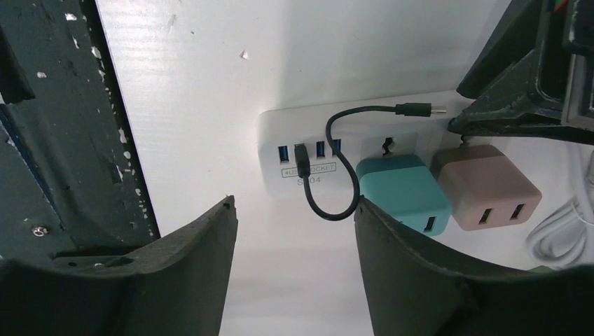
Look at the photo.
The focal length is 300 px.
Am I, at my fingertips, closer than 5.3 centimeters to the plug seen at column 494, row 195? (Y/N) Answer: N
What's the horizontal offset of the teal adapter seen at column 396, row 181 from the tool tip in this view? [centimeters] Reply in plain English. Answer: In the left-right direction, the teal adapter seen at column 396, row 181 is displaced from the claw by 5.5 centimeters right.
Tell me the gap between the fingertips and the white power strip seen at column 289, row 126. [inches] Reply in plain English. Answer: The white power strip seen at column 289, row 126 sits 1.9 inches from the gripper's fingertips.
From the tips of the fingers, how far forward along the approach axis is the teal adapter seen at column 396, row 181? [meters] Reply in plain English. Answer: The teal adapter seen at column 396, row 181 lies ahead of the gripper tips, along the gripper axis, by 0.018 meters.
